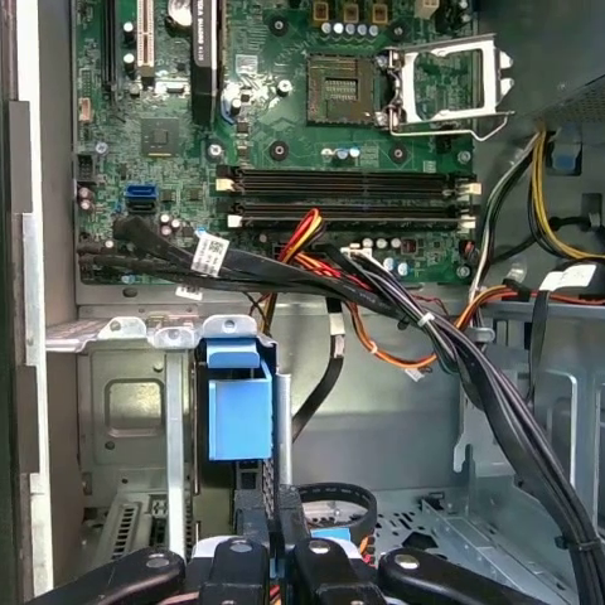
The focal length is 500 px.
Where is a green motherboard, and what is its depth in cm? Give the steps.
Position in the image: (223, 154)
Edge pixels: (74, 141), (470, 141)
Apparent span = 470 − 74 = 396 px
Actual span ≈ 24.2 cm
Depth = focal length × actual span ÷ apparent span = 500 × 24.2 ÷ 396 = 30.6 cm
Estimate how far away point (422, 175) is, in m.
0.304
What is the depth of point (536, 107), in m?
0.268
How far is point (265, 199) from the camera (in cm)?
29.3
